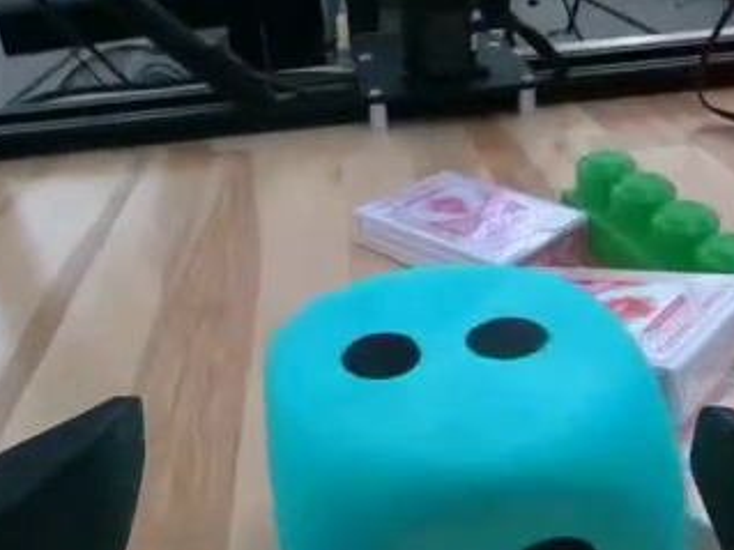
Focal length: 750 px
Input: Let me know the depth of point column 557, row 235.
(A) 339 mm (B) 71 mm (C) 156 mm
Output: A
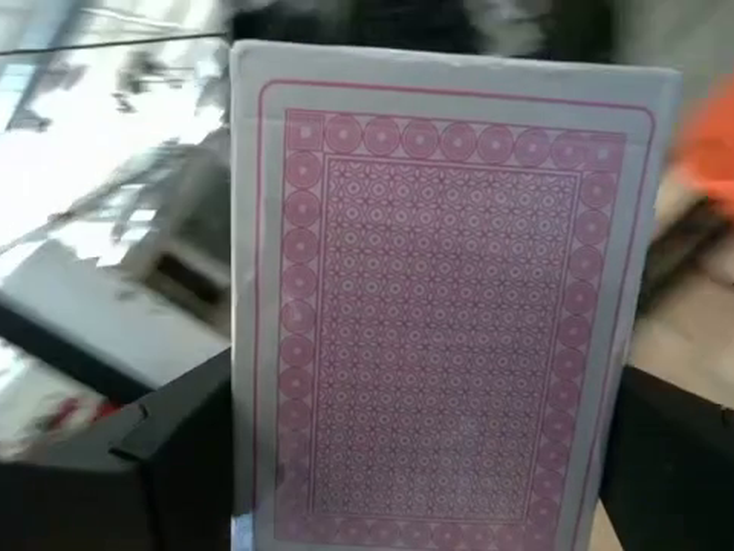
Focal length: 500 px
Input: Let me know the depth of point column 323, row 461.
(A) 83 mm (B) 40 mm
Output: A
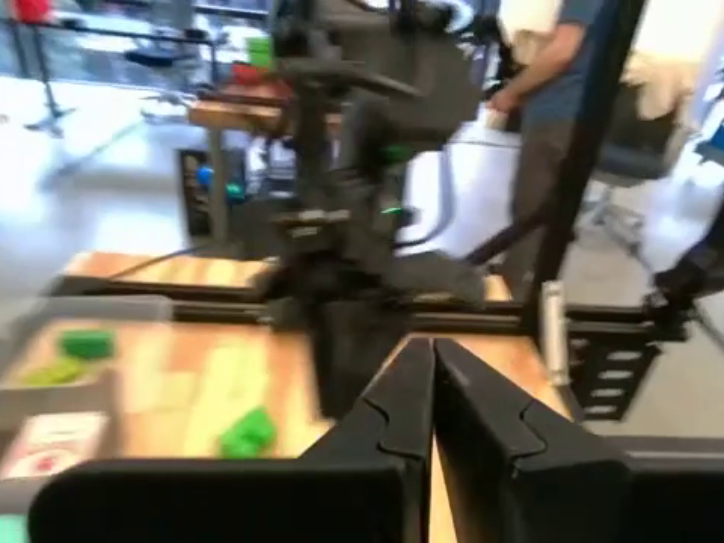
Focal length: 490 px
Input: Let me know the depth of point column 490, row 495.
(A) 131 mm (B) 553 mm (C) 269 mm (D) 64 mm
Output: D
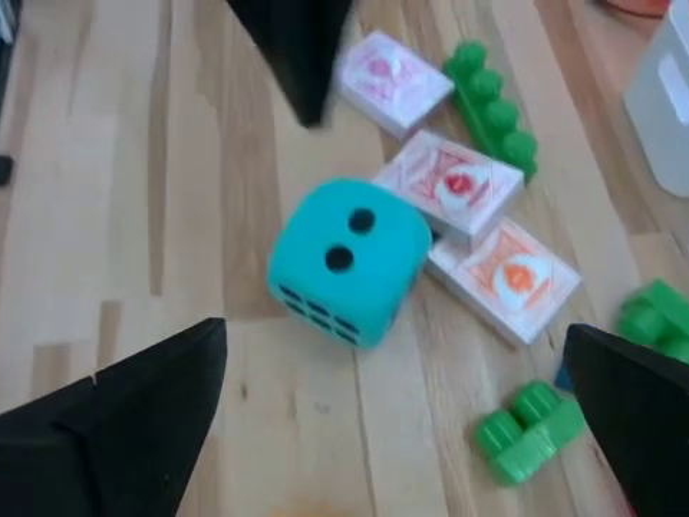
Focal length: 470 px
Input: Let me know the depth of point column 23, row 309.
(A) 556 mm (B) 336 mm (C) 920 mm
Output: B
